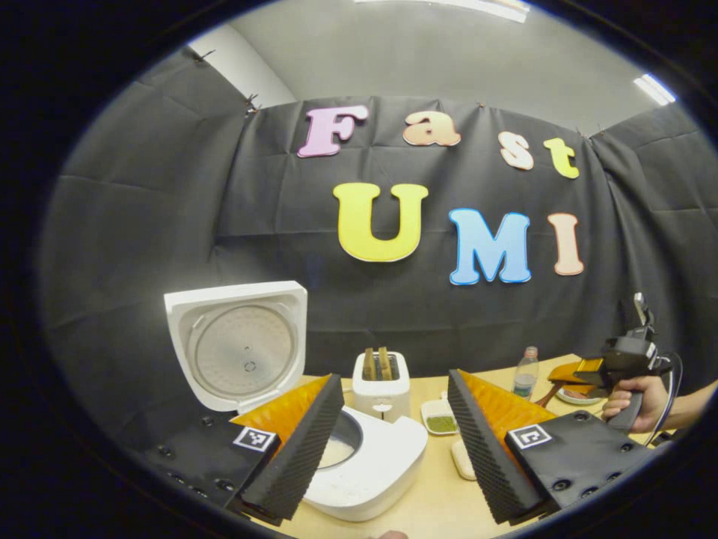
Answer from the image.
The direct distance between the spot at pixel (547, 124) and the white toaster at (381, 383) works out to 1.589 meters.
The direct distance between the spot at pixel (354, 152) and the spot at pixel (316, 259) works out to 0.514 meters.
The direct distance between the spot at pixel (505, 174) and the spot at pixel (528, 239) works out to 0.342 meters.
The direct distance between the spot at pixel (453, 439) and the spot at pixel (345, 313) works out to 0.597 meters.
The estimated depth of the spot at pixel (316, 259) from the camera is 0.862 meters.
